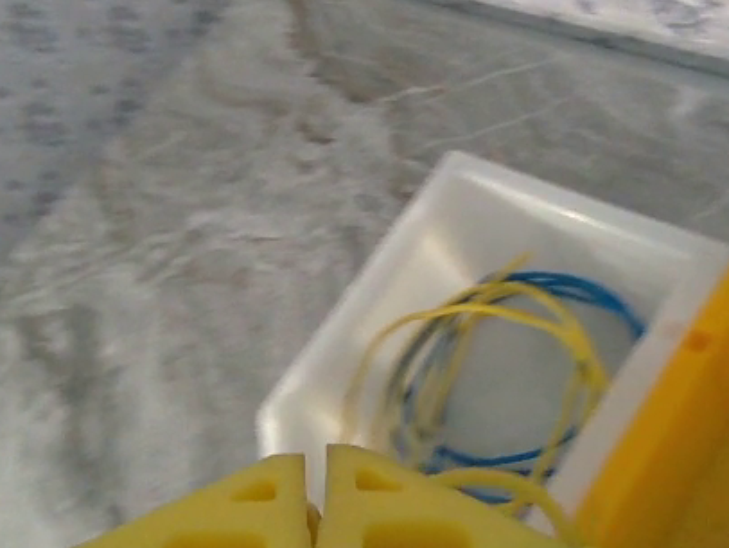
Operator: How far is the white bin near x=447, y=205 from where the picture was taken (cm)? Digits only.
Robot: 30.7
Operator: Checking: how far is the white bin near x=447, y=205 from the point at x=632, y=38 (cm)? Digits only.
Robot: 17.7
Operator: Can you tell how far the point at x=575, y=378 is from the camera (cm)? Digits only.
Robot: 28.5
